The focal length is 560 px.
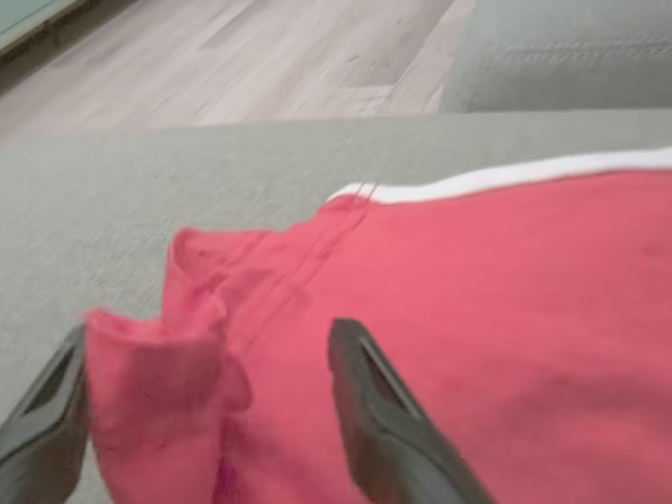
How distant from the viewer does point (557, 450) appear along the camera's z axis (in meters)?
0.149

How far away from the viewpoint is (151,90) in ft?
4.971

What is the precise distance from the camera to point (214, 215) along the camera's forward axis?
0.277 metres

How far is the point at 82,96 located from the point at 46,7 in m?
0.612

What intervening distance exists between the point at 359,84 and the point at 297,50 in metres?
0.322

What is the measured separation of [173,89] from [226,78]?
15.9cm

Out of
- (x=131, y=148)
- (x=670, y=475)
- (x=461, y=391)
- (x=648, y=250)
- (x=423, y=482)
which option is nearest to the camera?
(x=423, y=482)

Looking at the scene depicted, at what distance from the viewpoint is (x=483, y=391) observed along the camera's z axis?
0.537ft

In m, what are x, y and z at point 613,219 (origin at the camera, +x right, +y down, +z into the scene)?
(0.093, -0.010, 0.216)

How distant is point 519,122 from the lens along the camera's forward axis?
12.21 inches

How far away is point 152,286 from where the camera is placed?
240 mm

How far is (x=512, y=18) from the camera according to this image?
493 millimetres

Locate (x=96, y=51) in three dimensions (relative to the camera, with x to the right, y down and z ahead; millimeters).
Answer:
(-865, -740, 1952)

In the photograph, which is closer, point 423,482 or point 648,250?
point 423,482

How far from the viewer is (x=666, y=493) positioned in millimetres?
139

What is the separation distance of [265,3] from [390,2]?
0.481m

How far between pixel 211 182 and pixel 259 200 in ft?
0.147

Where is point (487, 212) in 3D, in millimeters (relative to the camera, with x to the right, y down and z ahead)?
(55, -14, 229)

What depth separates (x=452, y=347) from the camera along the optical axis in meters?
0.177

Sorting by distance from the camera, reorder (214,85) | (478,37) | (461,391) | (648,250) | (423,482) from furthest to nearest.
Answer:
(214,85) → (478,37) → (648,250) → (461,391) → (423,482)

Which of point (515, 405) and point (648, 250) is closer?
point (515, 405)

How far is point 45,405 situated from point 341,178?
0.221 m

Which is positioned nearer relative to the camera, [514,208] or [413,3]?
[514,208]
